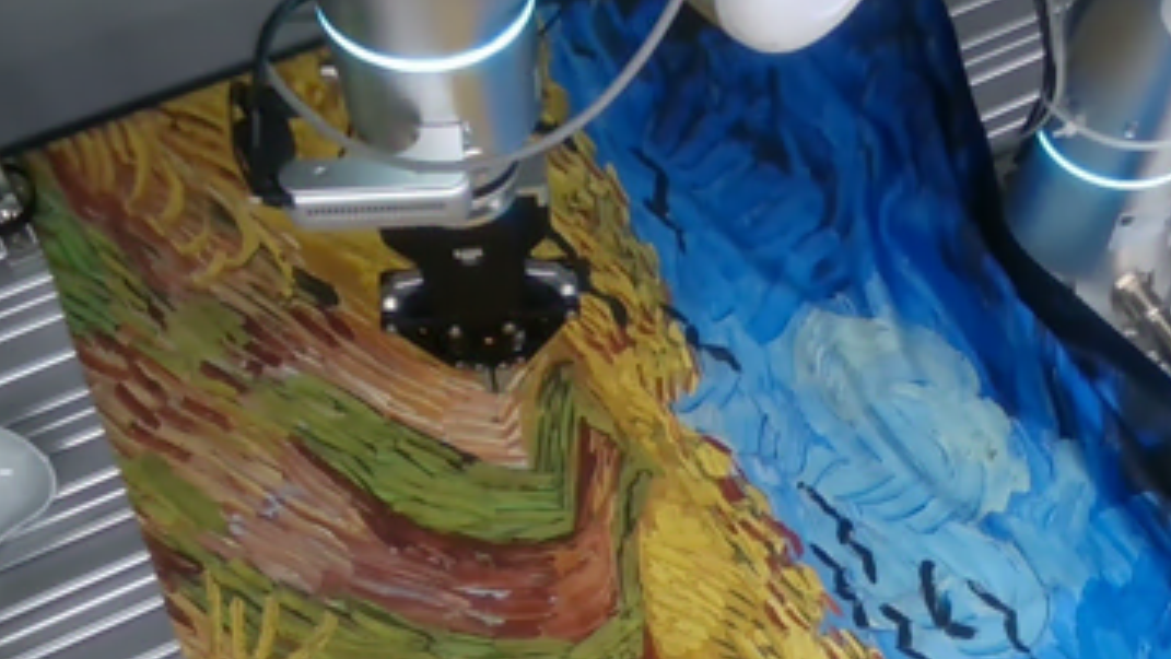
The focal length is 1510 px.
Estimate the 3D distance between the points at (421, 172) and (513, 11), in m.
0.10
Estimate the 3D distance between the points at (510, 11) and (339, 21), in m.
0.07
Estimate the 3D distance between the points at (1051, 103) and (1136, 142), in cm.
7.0
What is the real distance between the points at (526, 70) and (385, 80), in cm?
7.1
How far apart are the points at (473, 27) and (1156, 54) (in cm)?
50.0
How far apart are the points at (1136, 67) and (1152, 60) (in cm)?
1.2
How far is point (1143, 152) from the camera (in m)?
1.05
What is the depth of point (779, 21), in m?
0.64
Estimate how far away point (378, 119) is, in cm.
71.7
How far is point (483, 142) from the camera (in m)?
0.73
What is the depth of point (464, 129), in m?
0.72
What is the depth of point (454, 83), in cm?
69.5
